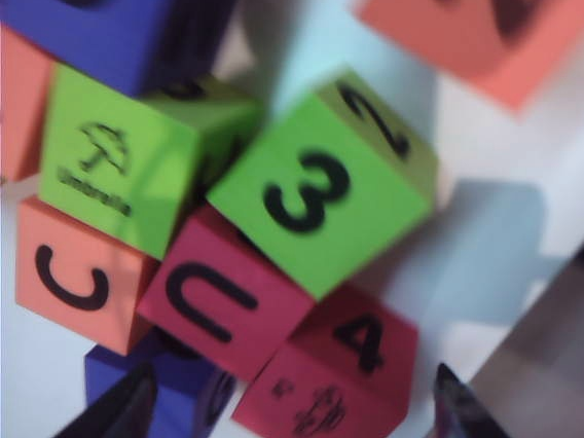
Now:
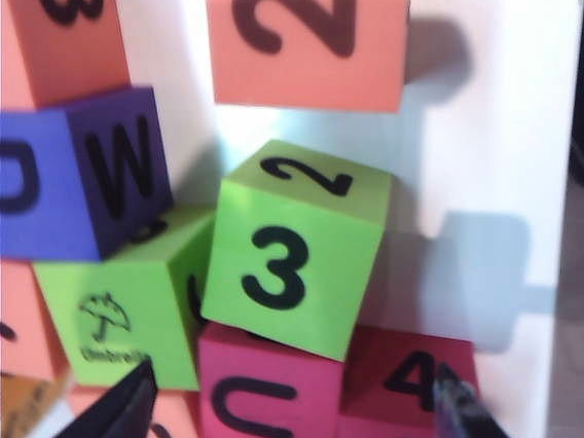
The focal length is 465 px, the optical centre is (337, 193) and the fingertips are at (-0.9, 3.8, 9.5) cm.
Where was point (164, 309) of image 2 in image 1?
[171, 174]
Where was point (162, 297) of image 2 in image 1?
[176, 162]
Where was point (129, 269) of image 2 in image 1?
[157, 120]
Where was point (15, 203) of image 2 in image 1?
out of view
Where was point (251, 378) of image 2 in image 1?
[221, 275]
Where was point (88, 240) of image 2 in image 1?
[130, 70]
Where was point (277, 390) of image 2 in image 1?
[240, 295]
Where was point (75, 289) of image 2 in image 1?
[88, 110]
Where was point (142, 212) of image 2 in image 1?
[185, 68]
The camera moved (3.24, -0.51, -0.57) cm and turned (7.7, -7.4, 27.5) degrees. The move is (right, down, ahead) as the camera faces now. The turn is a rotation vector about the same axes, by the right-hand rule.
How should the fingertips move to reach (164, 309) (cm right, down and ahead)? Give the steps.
Same point in image 1: (171, 174)
Lens distortion: small
Without the rotation = (171, 174) rotated by (-7.7, 7.4, -27.5) degrees = (256, 297)
Shift in x = 256 − 164 = 92 px
Pixels from centre = 256 − 337 = -81 px
Depth = (focal length × move right − pixels from centre × move ahead) / shift = (465 × 3.24 − (-81) × (-0.57)) / 92 = (1506.6 − 46.17) / 92 = 1460.43 / 92 = 15.9 cm
Right of the camera = (x − centre x) × depth / focal length = (164 − 337) × 15.9 / 465 = -5.9 cm
Down from the camera = (y − centre y) × depth / focal length = (309 − 193) × 15.9 / 465 = 4.0 cm
From the fingertips = (right, down, depth) − fingertips = (-5.9, 4.0, 15.9) − (-0.9, 3.8, 9.5) = (-5.0, 0.2, 6.4) cm
Between the fingers? no
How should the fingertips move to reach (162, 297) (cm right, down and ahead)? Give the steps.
Same point in image 1: (176, 162)
Lens distortion: small
Without the rotation = (176, 162) rotated by (-7.7, 7.4, -27.5) degrees = (256, 284)
Shift in x = 256 − 162 = 94 px
Pixels from centre = 256 − 337 = -81 px
Depth = (focal length × move right − pixels from centre × move ahead) / shift = (465 × 3.24 − (-81) × (-0.57)) / 94 = (1506.6 − 46.17) / 94 = 1460.43 / 94 = 15.5 cm
Right of the camera = (x − centre x) × depth / focal length = (162 − 337) × 15.5 / 465 = -5.8 cm
Down from the camera = (y − centre y) × depth / focal length = (297 − 193) × 15.5 / 465 = 3.5 cm
From the fingertips = (right, down, depth) − fingertips = (-5.8, 3.5, 15.5) − (-0.9, 3.8, 9.5) = (-4.9, -0.3, 6.0) cm
Between the fingers? no
